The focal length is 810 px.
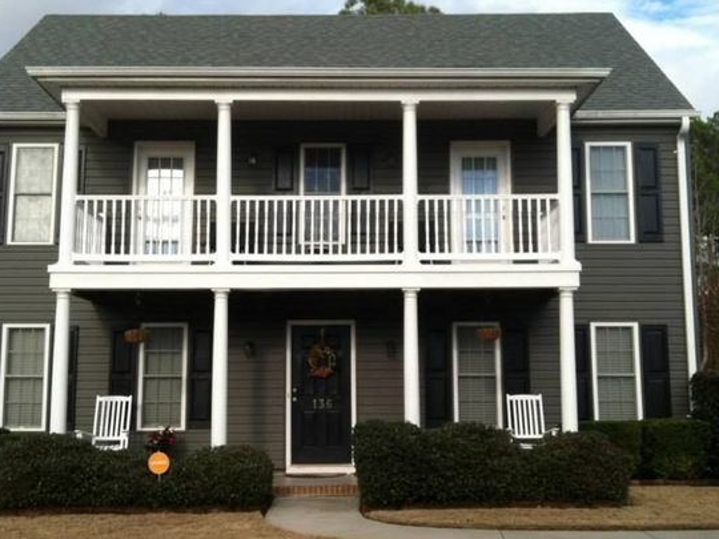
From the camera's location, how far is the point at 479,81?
11012mm

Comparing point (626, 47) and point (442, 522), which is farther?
point (626, 47)

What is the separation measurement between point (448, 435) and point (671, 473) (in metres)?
3.85

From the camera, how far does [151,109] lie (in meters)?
12.1

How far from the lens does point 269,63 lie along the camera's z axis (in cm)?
1257

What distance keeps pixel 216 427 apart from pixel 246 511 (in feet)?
5.06

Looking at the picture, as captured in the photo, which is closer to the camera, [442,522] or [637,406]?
[442,522]

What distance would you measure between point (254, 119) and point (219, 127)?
5.89ft

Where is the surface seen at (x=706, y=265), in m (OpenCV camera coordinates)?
(12.18, -0.15, 28.72)

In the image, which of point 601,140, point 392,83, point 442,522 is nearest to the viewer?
point 442,522

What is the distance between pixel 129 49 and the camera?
45.0ft

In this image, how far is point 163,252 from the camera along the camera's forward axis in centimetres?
1274

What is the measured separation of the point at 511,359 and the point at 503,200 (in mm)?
2668

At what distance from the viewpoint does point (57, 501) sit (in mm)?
9419

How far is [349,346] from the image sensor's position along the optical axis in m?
12.7

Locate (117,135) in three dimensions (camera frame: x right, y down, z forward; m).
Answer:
(-3.87, -2.15, 12.93)

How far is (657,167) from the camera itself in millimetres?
13027

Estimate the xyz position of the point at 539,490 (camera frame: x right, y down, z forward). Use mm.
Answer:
(2096, 2567, 9528)

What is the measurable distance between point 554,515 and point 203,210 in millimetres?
6980

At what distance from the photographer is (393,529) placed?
8550 millimetres

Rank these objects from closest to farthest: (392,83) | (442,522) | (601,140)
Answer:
(442,522) < (392,83) < (601,140)

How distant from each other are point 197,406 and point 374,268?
12.1 ft
